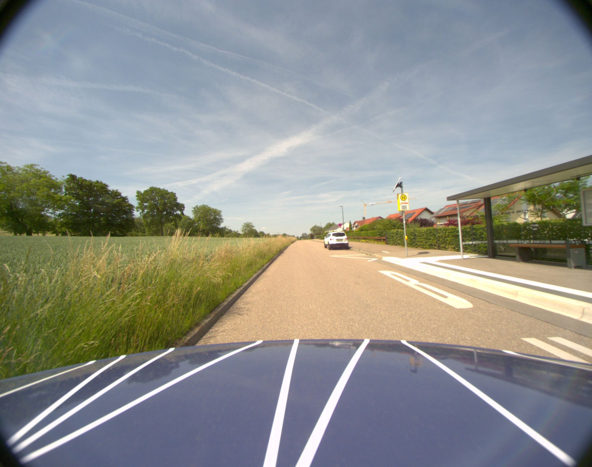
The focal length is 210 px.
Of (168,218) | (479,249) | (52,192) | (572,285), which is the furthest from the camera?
(168,218)

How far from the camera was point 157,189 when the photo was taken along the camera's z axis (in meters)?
77.2

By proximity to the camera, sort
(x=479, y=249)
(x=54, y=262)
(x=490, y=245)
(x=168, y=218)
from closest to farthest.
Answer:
(x=54, y=262) → (x=490, y=245) → (x=479, y=249) → (x=168, y=218)

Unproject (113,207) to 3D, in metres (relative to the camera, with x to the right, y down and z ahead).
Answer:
(-39.45, -6.06, 44.69)

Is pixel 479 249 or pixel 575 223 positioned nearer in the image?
pixel 575 223

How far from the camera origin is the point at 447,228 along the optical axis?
41.7ft

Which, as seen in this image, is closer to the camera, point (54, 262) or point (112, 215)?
point (54, 262)

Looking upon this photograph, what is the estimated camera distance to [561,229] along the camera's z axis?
6.47 meters

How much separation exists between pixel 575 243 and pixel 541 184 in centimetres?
283

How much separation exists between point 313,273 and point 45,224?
54547 mm

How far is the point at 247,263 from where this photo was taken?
24.1 feet

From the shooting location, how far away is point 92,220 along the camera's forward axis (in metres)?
41.9

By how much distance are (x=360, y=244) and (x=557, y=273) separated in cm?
1695

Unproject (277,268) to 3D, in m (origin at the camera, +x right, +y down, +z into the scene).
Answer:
(-0.97, 1.61, 10.34)

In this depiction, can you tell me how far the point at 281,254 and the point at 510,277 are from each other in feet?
44.7

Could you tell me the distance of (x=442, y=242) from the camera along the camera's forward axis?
11.9 metres

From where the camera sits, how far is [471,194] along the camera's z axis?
7.07m

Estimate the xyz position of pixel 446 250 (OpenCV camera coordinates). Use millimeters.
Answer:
(8693, 859, 12098)

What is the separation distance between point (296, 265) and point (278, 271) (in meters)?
1.75

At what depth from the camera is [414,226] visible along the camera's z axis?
18.7 m

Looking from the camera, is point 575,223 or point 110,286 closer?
point 110,286

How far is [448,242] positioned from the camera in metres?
11.4

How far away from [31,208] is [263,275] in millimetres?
50523
